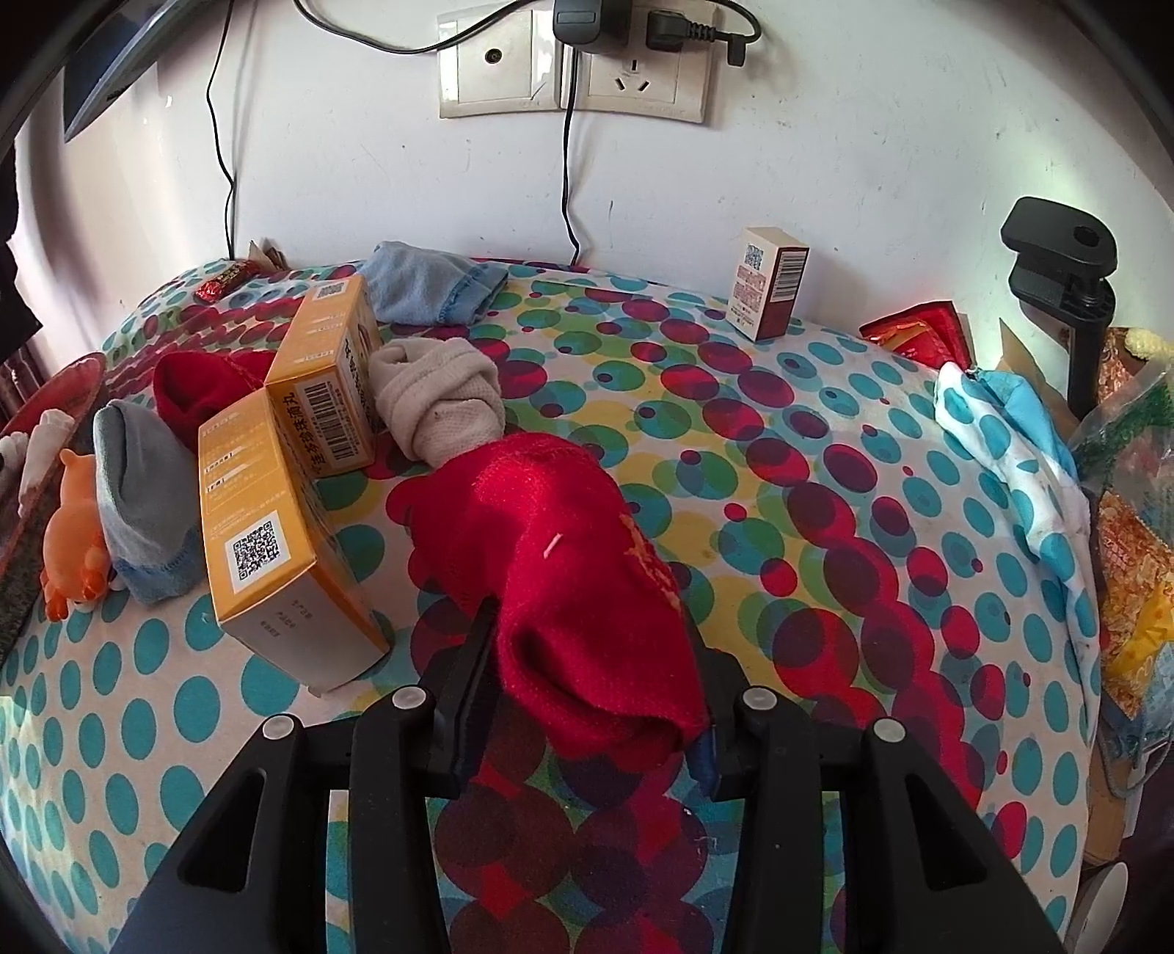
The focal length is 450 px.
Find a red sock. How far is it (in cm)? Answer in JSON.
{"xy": [511, 521], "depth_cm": 10.1}
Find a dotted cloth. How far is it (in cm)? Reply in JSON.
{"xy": [833, 541], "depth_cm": 15.1}
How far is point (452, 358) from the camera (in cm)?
15.5
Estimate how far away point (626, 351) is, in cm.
22.2
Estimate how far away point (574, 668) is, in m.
0.07
